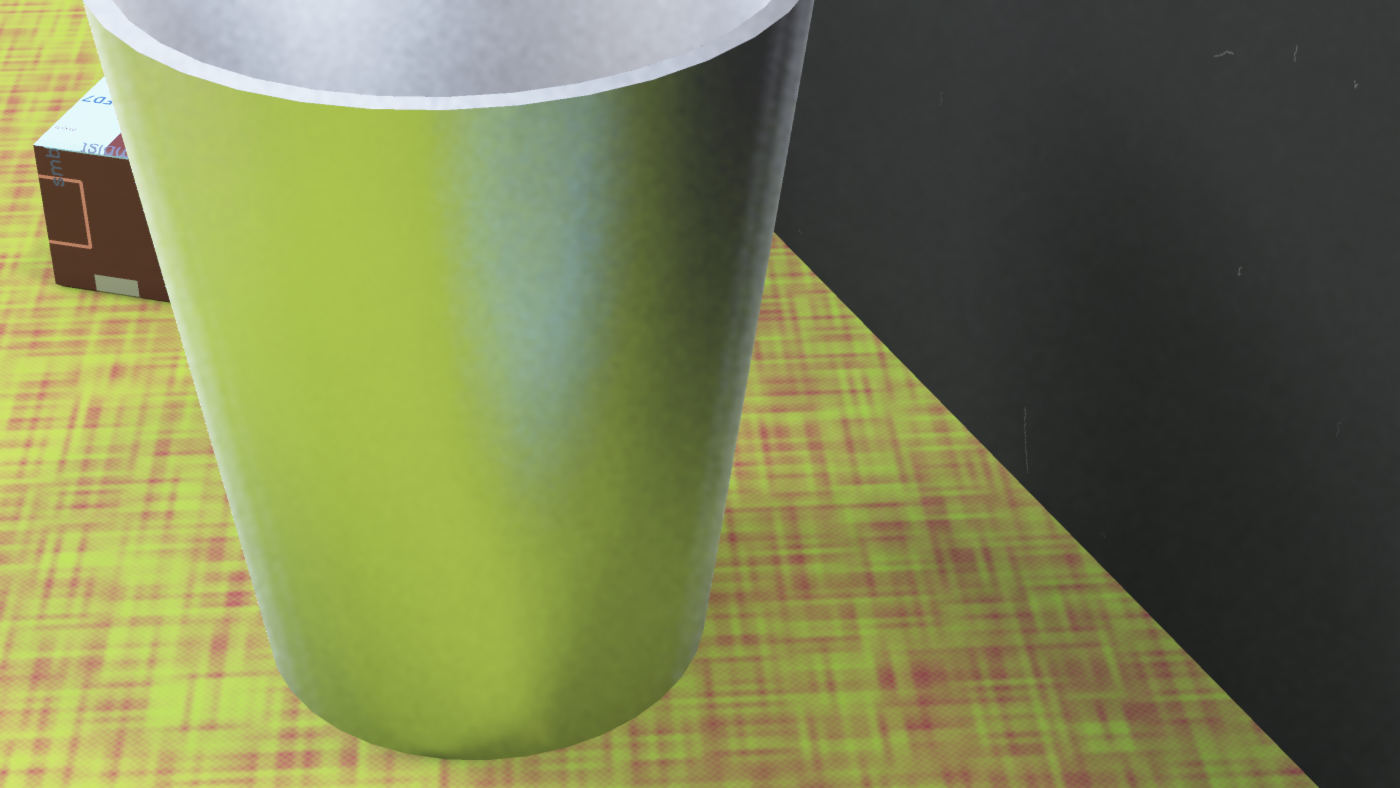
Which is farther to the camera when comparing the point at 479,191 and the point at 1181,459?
the point at 1181,459

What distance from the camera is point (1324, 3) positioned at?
0.284 meters

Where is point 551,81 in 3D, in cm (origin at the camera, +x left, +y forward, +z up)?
(2.1, 34.5, 4.4)

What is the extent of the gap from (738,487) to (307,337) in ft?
0.362

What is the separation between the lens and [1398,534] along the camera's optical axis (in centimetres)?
29.5

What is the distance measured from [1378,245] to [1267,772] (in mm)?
78

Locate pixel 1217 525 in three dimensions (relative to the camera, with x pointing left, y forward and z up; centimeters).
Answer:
(-7.0, 33.1, -1.8)

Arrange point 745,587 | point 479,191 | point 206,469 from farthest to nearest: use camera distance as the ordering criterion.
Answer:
point 206,469
point 745,587
point 479,191

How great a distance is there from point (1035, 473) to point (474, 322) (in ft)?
0.410

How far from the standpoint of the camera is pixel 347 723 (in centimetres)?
33.0

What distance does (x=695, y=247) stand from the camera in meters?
0.286

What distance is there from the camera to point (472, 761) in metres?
0.327

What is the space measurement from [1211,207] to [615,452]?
8.3 centimetres

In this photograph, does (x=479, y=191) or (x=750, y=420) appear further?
(x=750, y=420)

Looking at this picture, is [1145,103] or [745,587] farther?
[745,587]

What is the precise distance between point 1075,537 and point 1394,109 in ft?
0.353

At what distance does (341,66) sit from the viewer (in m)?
0.339

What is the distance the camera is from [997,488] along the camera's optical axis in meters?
0.379

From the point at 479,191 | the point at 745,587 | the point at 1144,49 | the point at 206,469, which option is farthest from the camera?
the point at 206,469

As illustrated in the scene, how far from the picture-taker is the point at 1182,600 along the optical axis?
0.344 metres

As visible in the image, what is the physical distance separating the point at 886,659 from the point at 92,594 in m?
0.115

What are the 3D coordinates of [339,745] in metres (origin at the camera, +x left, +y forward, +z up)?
(0.048, 0.329, -0.047)

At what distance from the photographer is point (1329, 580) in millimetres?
310
